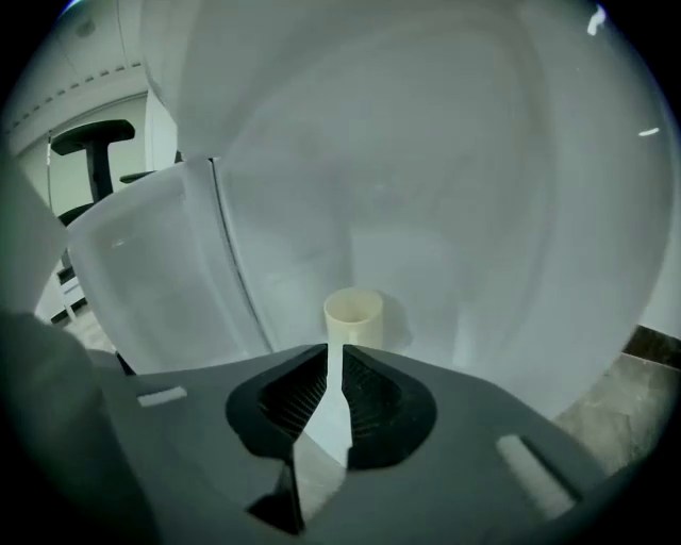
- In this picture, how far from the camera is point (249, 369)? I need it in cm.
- Around 6.2 cm.
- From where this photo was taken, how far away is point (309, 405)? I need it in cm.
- Around 7.8 cm.
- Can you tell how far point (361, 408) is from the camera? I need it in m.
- Around 0.077 m.
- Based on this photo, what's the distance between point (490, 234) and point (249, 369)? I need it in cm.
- Around 23.5 cm.
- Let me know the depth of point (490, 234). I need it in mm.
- Around 137 mm.
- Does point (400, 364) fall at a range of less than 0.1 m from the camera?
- Yes.
